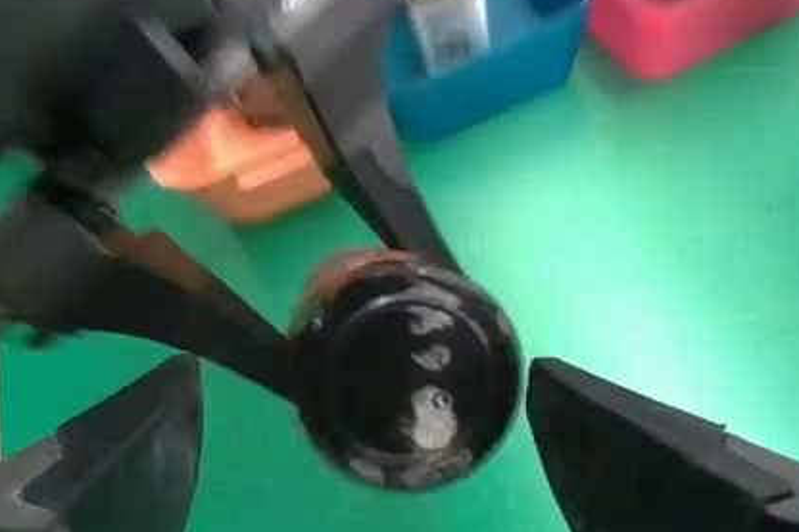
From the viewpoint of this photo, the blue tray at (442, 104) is 378 millimetres away.
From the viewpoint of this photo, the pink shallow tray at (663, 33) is 334 millimetres away.
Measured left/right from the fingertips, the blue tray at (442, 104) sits 69 millimetres to the right.
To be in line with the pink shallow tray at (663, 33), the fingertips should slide 180 millimetres to the right.
